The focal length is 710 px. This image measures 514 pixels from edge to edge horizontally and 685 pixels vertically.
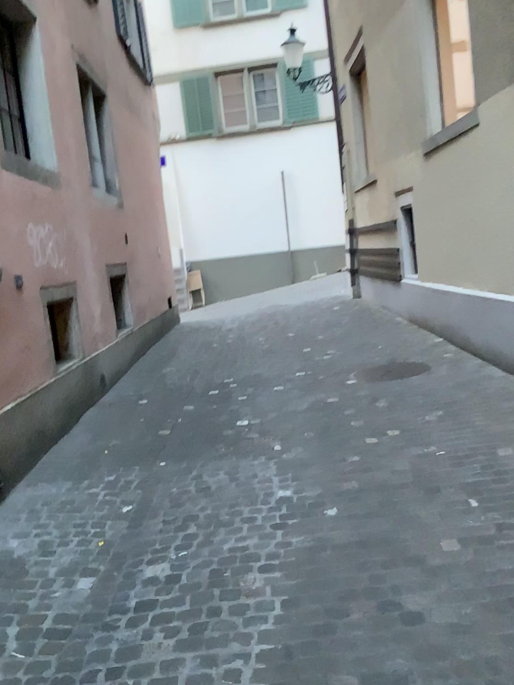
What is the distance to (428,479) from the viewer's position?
366 centimetres

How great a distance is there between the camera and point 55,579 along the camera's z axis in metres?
3.05

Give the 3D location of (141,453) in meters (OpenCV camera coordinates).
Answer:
(-0.78, 0.75, 4.80)

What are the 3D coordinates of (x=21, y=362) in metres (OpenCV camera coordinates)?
(-1.51, 0.13, 4.56)

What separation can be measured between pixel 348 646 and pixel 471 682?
42 centimetres

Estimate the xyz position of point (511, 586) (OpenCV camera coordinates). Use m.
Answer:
(0.92, 0.88, 2.58)

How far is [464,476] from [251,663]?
5.63 feet

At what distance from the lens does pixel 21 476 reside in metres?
4.40

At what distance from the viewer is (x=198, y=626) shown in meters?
2.60

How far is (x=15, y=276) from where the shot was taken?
4.70 meters

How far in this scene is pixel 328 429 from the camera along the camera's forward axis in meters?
4.77

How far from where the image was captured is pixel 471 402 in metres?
4.98

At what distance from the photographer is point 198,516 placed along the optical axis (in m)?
3.61

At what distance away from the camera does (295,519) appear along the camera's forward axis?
3.42 m

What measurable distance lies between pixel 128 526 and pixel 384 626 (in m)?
1.56

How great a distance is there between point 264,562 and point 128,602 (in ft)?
1.91
